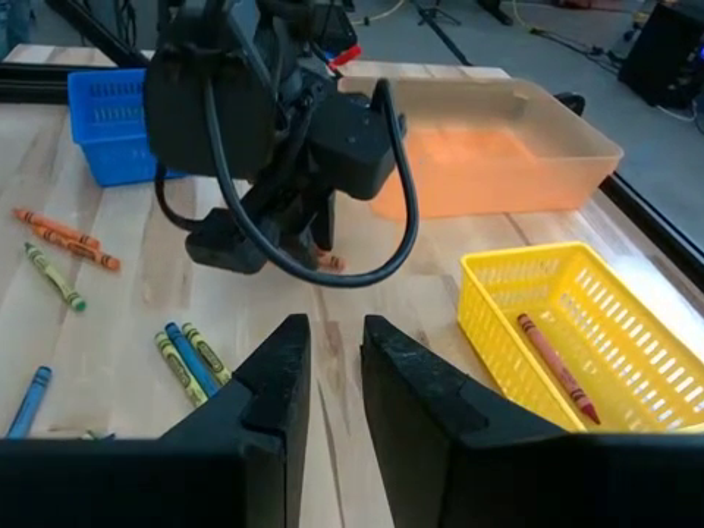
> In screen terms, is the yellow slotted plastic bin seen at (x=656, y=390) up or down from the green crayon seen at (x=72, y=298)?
down
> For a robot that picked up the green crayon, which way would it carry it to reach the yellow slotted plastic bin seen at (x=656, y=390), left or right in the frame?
right
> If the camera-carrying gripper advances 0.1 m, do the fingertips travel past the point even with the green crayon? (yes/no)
no
